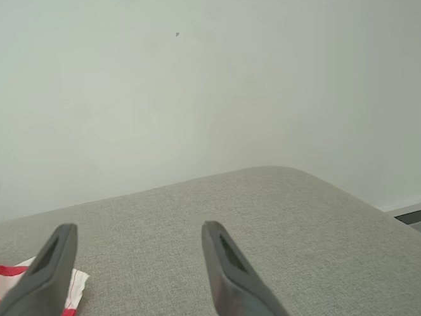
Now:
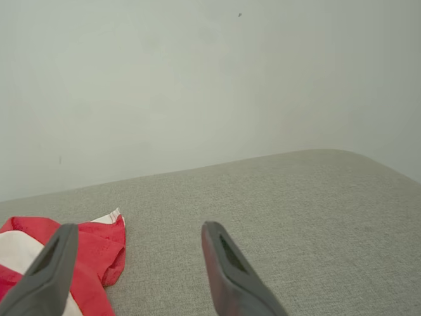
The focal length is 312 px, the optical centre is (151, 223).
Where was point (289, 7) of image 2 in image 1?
[224, 26]
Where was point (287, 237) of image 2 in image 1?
hidden
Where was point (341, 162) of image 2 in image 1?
[282, 180]
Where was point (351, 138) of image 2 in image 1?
[293, 152]
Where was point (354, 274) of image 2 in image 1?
[296, 311]
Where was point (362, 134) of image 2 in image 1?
[303, 148]
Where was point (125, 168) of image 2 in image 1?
[70, 192]
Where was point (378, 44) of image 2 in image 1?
[311, 61]
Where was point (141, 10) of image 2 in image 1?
[74, 29]
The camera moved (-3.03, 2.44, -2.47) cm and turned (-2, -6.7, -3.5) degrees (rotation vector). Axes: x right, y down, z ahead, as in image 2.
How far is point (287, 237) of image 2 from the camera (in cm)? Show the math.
Same point in image 1: hidden, so can't triangulate
Depth ≈ 29.0 cm
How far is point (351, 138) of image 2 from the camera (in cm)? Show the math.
Same point in image 1: (293, 152)
Lens distortion: small
With the camera's turn undone = (293, 152) rotated by (2, 6.7, 3.5) degrees = (346, 146)
Disparity in y = 146 - 138 = 8 px, too small to triangulate
Depth ≈ 65.1 cm
